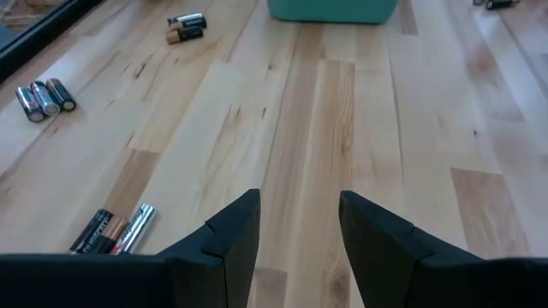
How far do I need to slide sideways to line up with the battery at column 26, row 95? (Unit: cm) Tell me briefly. About 27.2 centimetres to the left.
Would a 10 centimetres advance of the TCP along its approach vector fall short of the battery at column 26, row 95? True or false? True
